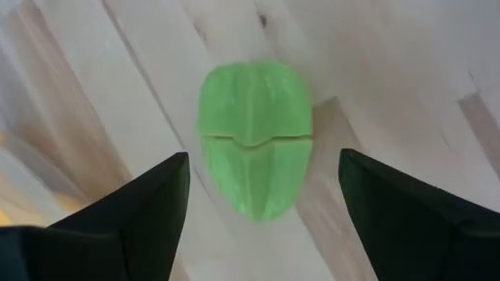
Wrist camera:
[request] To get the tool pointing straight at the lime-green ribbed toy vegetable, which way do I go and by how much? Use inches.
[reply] Correction is 0.0 in to the left and 0.2 in up.
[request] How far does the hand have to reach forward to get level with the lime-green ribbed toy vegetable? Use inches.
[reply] 1.1 in more.
